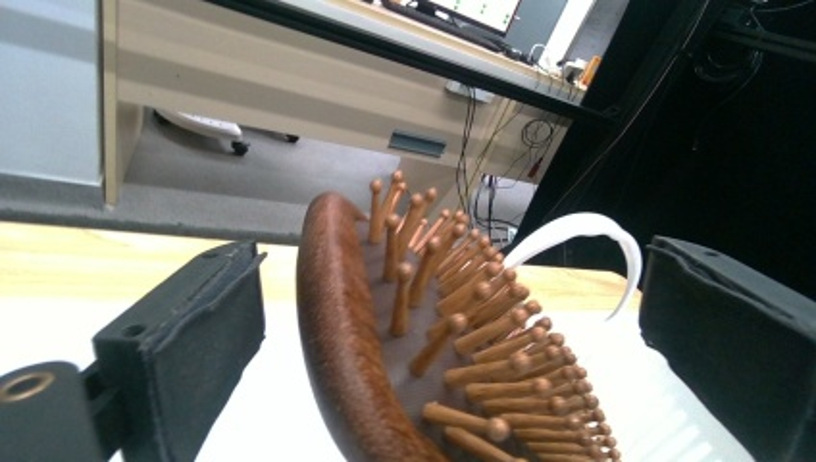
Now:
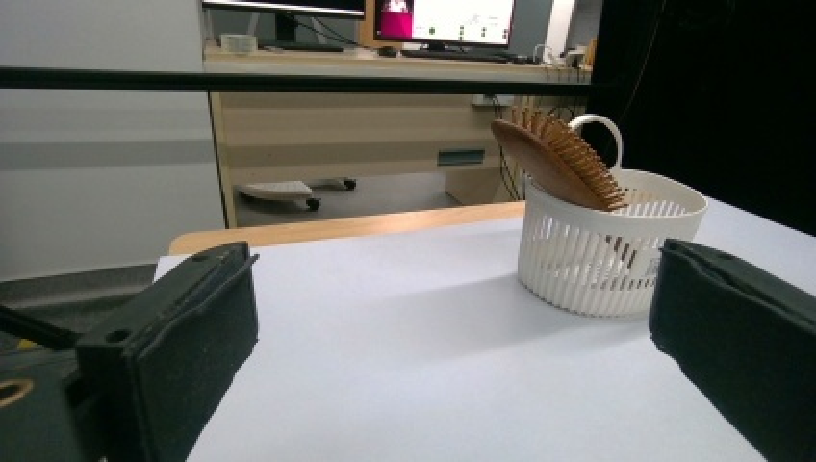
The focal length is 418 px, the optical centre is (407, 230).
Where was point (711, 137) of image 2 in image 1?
[685, 204]
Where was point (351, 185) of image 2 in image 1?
[292, 139]
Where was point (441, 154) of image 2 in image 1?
[395, 136]
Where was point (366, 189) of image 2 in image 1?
[309, 148]
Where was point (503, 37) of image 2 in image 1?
[502, 22]
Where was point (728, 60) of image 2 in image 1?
[730, 126]
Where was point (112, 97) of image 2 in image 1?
out of view
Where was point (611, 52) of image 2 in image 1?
[613, 78]
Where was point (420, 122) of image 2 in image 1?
[380, 91]
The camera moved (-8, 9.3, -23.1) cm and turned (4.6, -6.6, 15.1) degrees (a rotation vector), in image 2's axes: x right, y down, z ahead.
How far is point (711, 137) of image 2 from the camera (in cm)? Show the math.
In image 1: (685, 204)
Lens distortion: small
Corrected for the turn = (685, 204) rotated by (-4.6, 6.6, -15.1) degrees = (743, 153)
Parallax in x = 743 - 711 = 32 px
Pixels from centre = 743 - 407 = 336 px
Depth = (focal length * move right - pixels from centre * move ahead) / parallax = (418 * (-8) - 336 * (-23.1)) / 32 = (-3344 - (-7761.6)) / 32 = 4417.6 / 32 = 138.1 cm
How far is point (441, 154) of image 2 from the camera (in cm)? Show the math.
In image 1: (395, 136)
Lens distortion: small
Corrected for the turn = (395, 136) rotated by (-4.6, 6.6, -15.1) degrees = (423, 170)
Parallax in x = 423 - 441 = -18 px
Pixels from centre = 423 - 407 = 16 px
Depth = (focal length * move right - pixels from centre * move ahead) / parallax = (418 * (-8) - 16 * (-23.1)) / (-18) = (-3344 - (-369.6)) / (-18) = -2974.4 / (-18) = 165.2 cm
